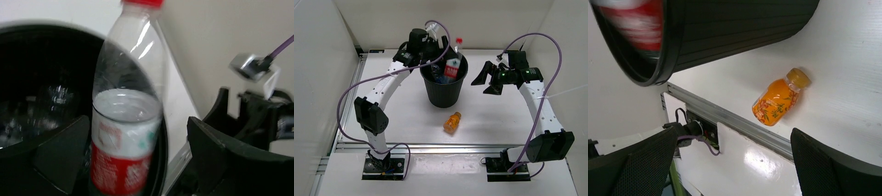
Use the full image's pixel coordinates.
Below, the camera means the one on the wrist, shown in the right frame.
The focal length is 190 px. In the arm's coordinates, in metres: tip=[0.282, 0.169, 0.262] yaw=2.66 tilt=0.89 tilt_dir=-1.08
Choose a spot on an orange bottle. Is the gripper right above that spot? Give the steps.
Orange bottle: at (776, 99)
Spot straight below the gripper: (848, 73)
Gap right in the picture ≈ -0.092 m
Gap up in the picture ≈ -0.056 m
Picture right, in the arm's axes = (cos(yaw), sin(yaw)) = (cos(2.66), sin(2.66)) = (-0.886, 0.463)
Picture up, in the arm's axes = (-sin(yaw), cos(yaw)) = (-0.463, -0.886)
Move = gap right * picture right + gap up * picture up = -0.092 * (-0.886, 0.463) + (-0.056) * (-0.463, -0.886) = (0.107, 0.007) m
Target = tip + move = (0.282, 0.169) + (0.107, 0.007) = (0.389, 0.176) m
Distance to move = sqrt(0.107^2 + 0.007^2) = 0.107 m
Lined up (within 0.02 m)? 0.107 >= 0.02, so no
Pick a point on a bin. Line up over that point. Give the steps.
Bin: at (741, 27)
Spot straight below the gripper: (848, 73)
Gap right in the picture ≈ -0.062 m
Gap up in the picture ≈ 0.070 m
Picture right, in the arm's axes = (cos(yaw), sin(yaw)) = (cos(2.66), sin(2.66)) = (-0.886, 0.463)
Picture up, in the arm's axes = (-sin(yaw), cos(yaw)) = (-0.463, -0.886)
Move = gap right * picture right + gap up * picture up = -0.062 * (-0.886, 0.463) + 0.070 * (-0.463, -0.886) = (0.023, -0.091) m
Target = tip + move = (0.282, 0.169) + (0.023, -0.091) = (0.305, 0.078) m
Distance to move = sqrt(0.023^2 + (-0.091)^2) = 0.094 m
Lined up already (within 0.02 m)? 0.094 >= 0.02, so no
